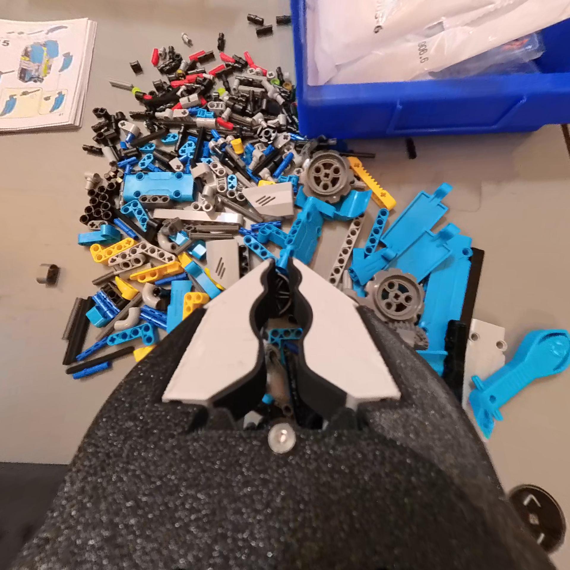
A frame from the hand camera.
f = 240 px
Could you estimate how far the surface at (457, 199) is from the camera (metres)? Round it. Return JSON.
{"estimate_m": 0.19}

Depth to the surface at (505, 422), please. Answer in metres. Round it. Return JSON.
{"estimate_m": 0.15}

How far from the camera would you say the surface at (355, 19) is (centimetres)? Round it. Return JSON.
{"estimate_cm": 15}

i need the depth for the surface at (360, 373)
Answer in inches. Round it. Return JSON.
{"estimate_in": 3}

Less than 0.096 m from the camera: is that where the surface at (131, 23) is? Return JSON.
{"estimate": false}

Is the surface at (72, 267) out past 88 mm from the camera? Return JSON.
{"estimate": true}

